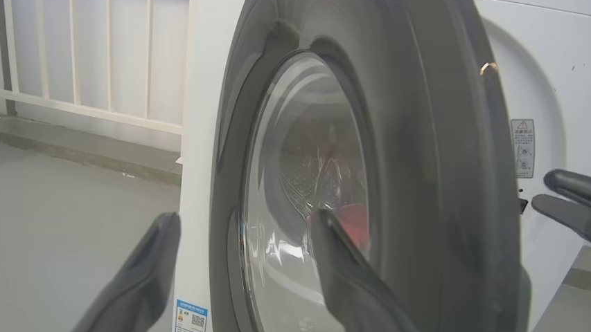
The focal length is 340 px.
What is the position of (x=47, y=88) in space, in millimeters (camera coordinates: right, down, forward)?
(-1191, -381, 1491)

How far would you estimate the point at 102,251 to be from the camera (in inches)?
37.69

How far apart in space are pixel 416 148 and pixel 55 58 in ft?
5.956

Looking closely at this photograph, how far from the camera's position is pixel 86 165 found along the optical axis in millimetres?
1525

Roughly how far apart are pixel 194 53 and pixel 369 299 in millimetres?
494

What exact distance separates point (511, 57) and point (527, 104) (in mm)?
65

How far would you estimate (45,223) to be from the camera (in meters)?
1.030

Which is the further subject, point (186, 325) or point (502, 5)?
point (186, 325)

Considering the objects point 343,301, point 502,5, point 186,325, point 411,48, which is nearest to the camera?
point 343,301

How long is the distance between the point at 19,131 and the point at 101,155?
518mm

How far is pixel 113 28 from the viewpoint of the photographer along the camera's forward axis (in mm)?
1376

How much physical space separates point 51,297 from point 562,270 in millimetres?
1019

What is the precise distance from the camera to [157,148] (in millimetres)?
1655

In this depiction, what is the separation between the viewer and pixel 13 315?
661 mm

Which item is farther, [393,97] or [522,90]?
[522,90]

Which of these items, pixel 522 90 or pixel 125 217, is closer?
pixel 522 90

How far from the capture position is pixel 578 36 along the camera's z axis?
0.435 m

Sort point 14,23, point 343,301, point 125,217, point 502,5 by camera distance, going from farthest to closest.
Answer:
point 14,23 → point 125,217 → point 502,5 → point 343,301

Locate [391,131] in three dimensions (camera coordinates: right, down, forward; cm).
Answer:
(3.7, -1.3, 13.9)

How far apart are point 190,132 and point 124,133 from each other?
129.3 cm

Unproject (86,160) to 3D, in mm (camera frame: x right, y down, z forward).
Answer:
(-999, -29, 1505)

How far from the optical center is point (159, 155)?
1.589m

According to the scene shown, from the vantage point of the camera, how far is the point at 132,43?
139.3cm
